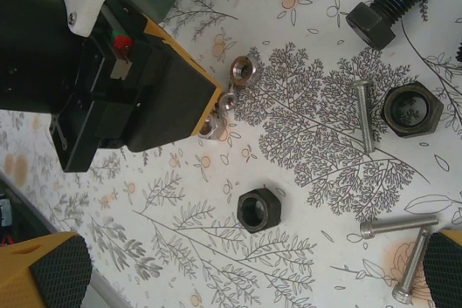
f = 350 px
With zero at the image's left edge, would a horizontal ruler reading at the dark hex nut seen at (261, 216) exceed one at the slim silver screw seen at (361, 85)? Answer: no
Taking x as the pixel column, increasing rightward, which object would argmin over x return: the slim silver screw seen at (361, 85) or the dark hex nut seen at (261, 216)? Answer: the dark hex nut
